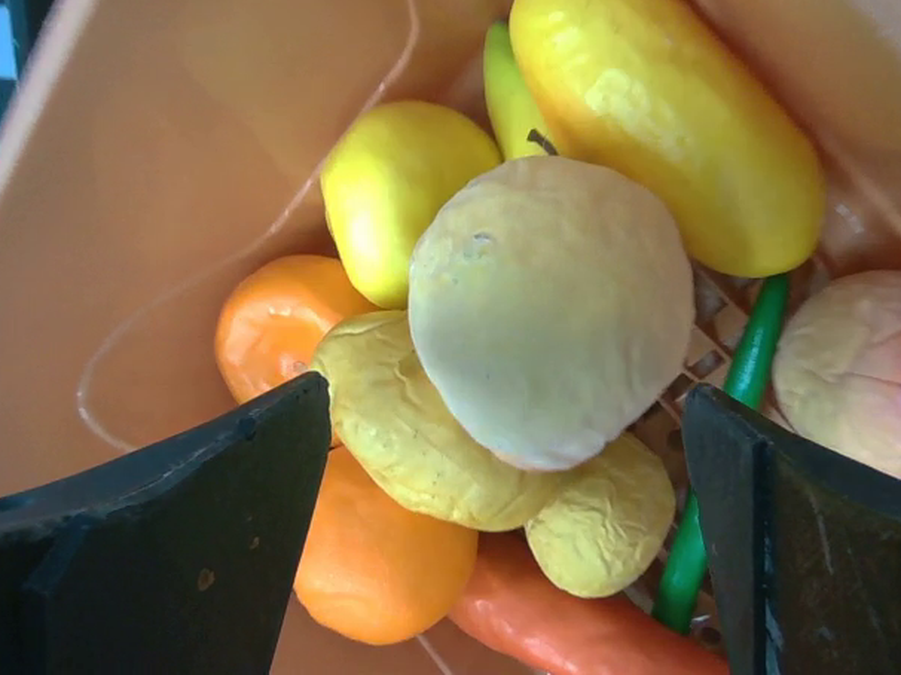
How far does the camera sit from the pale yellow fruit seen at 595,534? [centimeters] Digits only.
21.9
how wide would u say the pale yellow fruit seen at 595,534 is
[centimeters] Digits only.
4.1
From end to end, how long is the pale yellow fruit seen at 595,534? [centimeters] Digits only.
5.9
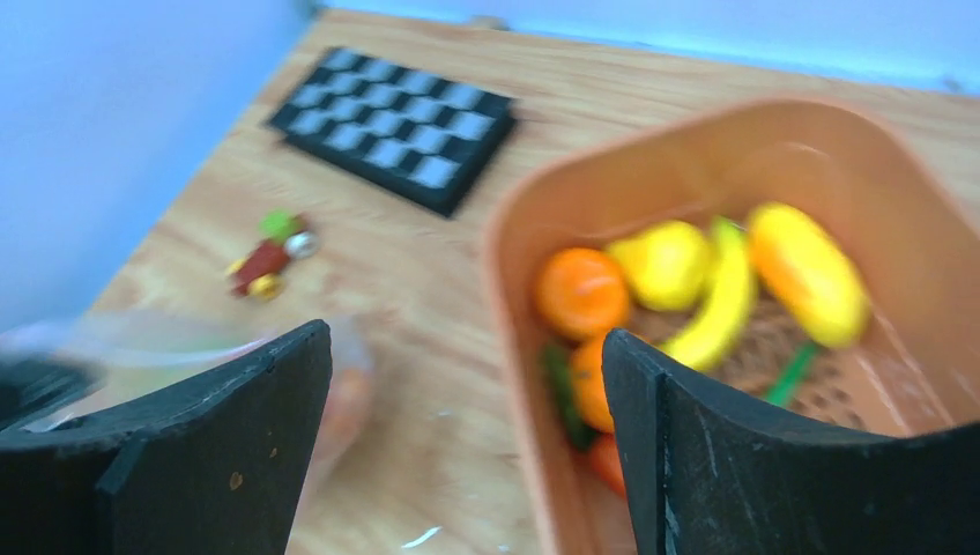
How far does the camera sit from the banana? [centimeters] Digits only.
37.7
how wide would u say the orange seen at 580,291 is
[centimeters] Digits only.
7.4
